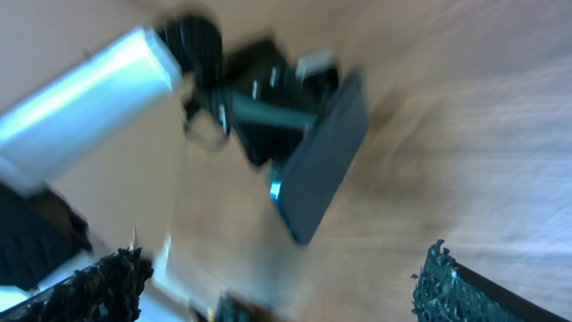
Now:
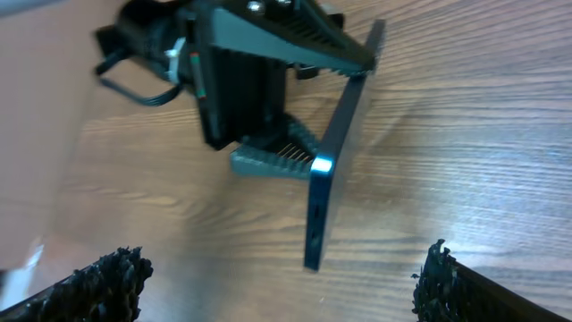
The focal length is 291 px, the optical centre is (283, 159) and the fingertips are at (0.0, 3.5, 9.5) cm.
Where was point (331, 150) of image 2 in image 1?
[282, 179]
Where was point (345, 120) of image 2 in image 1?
[298, 155]
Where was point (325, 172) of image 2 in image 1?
[276, 196]
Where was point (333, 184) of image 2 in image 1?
[291, 202]
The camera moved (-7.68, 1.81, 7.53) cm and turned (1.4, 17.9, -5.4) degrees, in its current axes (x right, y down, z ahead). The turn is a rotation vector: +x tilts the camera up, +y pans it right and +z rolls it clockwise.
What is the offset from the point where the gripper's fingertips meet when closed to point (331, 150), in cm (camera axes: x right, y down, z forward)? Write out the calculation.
In image 1: (282, 179)
Lens distortion: small
Without the rotation = (282, 179) rotated by (-1.4, -17.9, 5.4) degrees = (186, 183)
Disparity in x = 186 − 331 = -145 px
Pixels from centre = 186 − 283 = -97 px
Depth = (focal length × move right − pixels from centre × move ahead) / disparity = (291 × (-7.68) − (-97) × 7.53) / (-145) = (-2234.88 − (-730.41)) / (-145) = -1504.47 / (-145) = 10.4 cm
Right of the camera = (x − centre x) × depth / focal length = (331 − 283) × 10.4 / 291 = 1.7 cm
Down from the camera = (y − centre y) × depth / focal length = (150 − 159) × 10.4 / 291 = -0.3 cm
From the fingertips = (right, down, depth) − fingertips = (1.7, -0.3, 10.4) − (0.0, 3.5, 9.5) = (1.7, -3.8, 0.9) cm
If I closed now, would that point be between the fingertips? no
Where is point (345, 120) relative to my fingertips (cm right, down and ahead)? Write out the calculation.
In image 1: (298, 155)
Lens distortion: small
Without the rotation = (298, 155) rotated by (-1.4, -17.9, 5.4) degrees = (205, 159)
Disparity in x = 205 − 345 = -140 px
Pixels from centre = 205 − 283 = -78 px
Depth = (focal length × move right − pixels from centre × move ahead) / disparity = (291 × (-7.68) − (-78) × 7.53) / (-140) = (-2234.88 − (-587.34)) / (-140) = -1647.54 / (-140) = 11.8 cm
Right of the camera = (x − centre x) × depth / focal length = (345 − 283) × 11.8 / 291 = 2.5 cm
Down from the camera = (y − centre y) × depth / focal length = (120 − 159) × 11.8 / 291 = -1.6 cm
From the fingertips = (right, down, depth) − fingertips = (2.5, -1.6, 11.8) − (0.0, 3.5, 9.5) = (2.5, -5.1, 2.3) cm
If I closed now, would that point be between the fingertips? no
